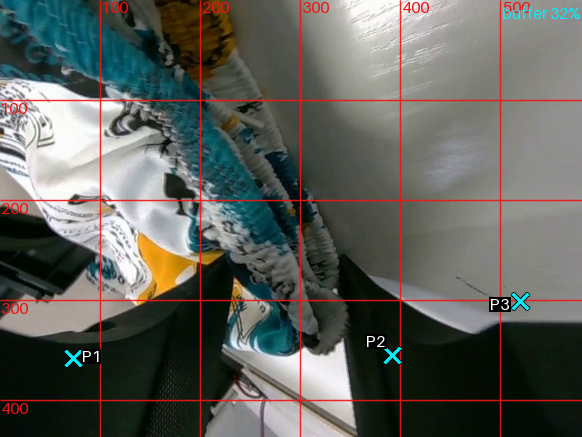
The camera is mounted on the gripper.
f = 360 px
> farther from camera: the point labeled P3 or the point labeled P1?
the point labeled P3
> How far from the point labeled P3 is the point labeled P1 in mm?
approx. 109 mm
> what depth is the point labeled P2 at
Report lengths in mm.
approx. 62 mm
